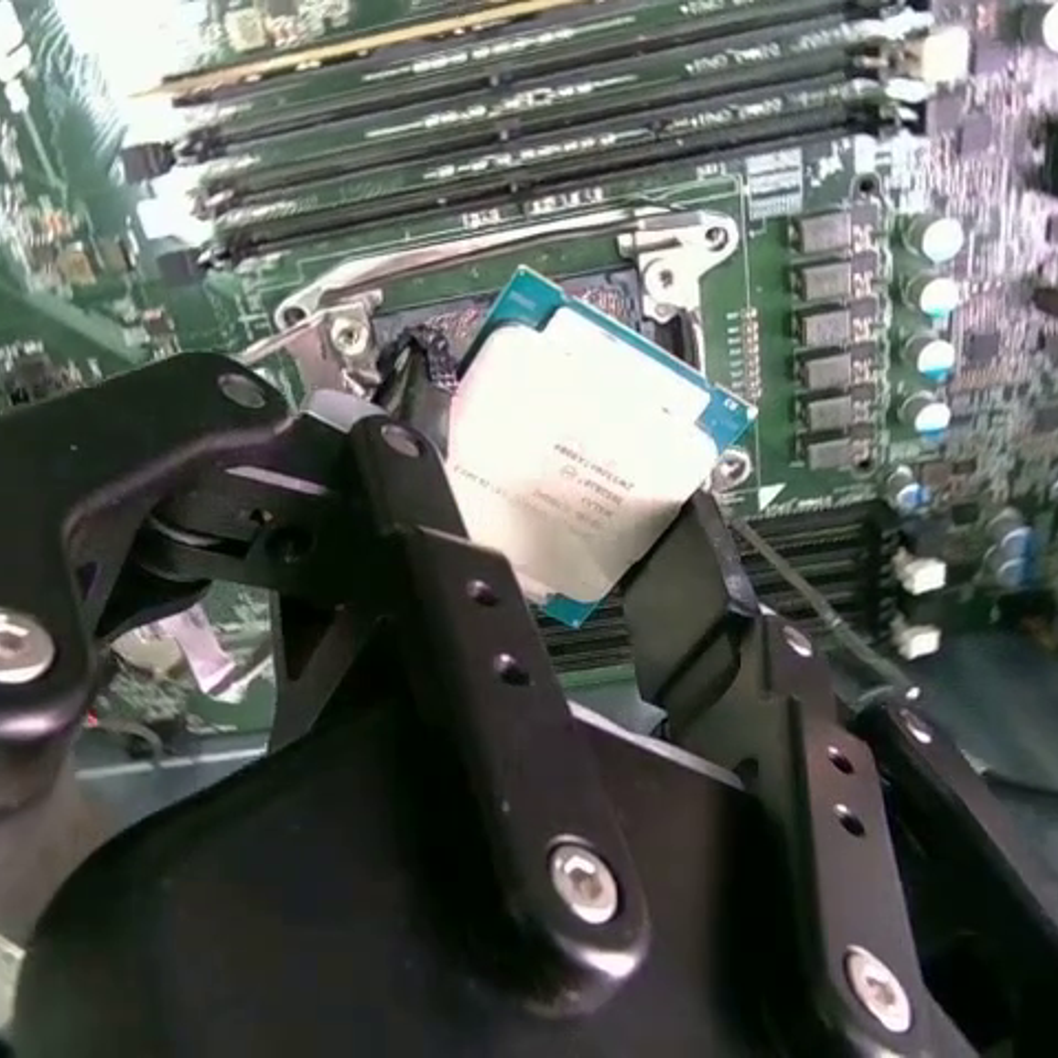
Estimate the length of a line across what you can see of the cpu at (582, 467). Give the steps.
Physical span ~ 4.3 cm
Edges: (454, 386), (668, 521)
Apparent span = sqrt((668 - 454)**2 + (521 - 386)**2) = 253 px
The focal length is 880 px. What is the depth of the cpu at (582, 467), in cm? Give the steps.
Depth = focal length * physical span / apparent span = 880 * 4.3 / 253 = 15.0 cm
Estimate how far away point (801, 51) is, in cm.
16.8
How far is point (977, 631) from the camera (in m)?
0.24
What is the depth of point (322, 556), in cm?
10.6
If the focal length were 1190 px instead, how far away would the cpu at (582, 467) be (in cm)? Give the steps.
Depth = focal length * physical span / apparent span = 1190 * 4.3 / 253 = 20.2 cm
